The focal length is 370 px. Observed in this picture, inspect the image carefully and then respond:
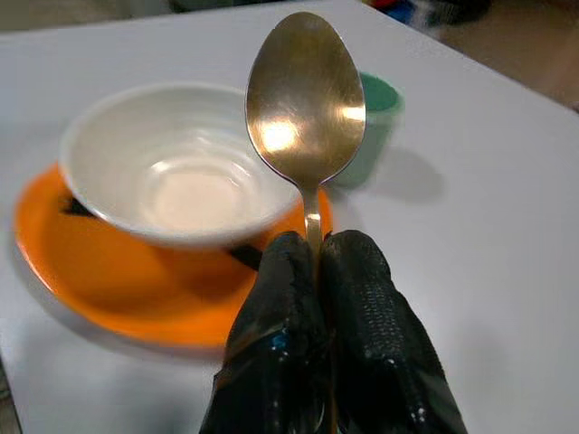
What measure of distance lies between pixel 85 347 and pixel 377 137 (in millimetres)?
261

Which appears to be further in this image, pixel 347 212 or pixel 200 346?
pixel 347 212

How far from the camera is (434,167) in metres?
0.38

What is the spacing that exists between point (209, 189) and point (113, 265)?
0.275 feet

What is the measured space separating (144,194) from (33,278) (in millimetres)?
86

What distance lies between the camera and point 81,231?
0.25m

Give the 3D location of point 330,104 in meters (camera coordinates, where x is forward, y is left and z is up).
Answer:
(0.124, -0.014, 0.037)

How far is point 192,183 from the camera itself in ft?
0.91

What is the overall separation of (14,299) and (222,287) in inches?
4.85

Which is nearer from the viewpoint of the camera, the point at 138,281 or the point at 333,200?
the point at 138,281

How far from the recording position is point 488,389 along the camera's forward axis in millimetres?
229

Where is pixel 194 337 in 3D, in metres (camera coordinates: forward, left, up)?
(0.211, 0.055, -0.072)

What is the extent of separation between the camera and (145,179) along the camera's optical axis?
0.895 ft

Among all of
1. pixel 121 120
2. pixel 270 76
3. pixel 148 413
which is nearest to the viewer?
pixel 270 76

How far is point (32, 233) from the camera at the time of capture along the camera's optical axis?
0.786 feet

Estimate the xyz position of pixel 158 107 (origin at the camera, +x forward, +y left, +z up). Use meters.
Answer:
(0.278, 0.100, 0.081)

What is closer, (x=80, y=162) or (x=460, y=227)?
(x=80, y=162)

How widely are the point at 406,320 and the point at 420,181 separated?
12.81 inches

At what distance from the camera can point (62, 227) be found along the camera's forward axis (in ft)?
0.82

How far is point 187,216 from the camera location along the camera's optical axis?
257 mm

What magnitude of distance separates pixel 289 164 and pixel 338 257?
0.05m

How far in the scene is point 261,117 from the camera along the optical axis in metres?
0.12

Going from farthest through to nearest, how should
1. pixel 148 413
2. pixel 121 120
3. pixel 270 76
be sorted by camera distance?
1. pixel 121 120
2. pixel 148 413
3. pixel 270 76
